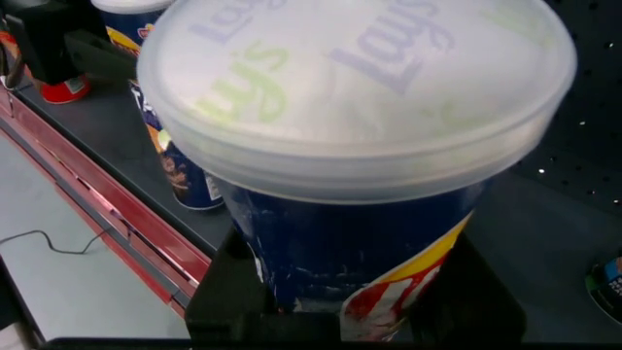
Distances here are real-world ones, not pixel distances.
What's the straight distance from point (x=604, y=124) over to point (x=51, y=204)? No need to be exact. I'd say 181 cm.
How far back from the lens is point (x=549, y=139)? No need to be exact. Somewhere near 33 cm.
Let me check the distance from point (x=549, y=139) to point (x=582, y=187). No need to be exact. It comes to 6 cm.
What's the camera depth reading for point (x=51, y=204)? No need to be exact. Approximately 140 cm.
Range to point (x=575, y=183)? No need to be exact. 33 cm from the camera.
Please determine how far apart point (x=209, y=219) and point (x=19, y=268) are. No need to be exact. Somewhere around 141 cm.
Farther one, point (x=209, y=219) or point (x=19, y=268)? Point (x=19, y=268) is the more distant one.
